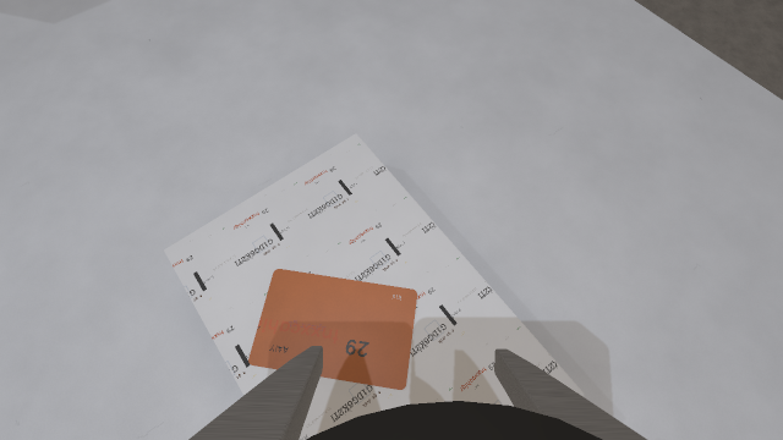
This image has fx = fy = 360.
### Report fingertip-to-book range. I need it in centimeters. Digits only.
9.8

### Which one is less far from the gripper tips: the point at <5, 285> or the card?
card

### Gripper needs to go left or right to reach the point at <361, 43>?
left

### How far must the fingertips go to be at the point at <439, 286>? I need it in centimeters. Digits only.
7.9

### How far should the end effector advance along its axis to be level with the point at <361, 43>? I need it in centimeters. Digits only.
21.5

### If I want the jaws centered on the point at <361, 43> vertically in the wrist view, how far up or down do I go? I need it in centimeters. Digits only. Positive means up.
19.7

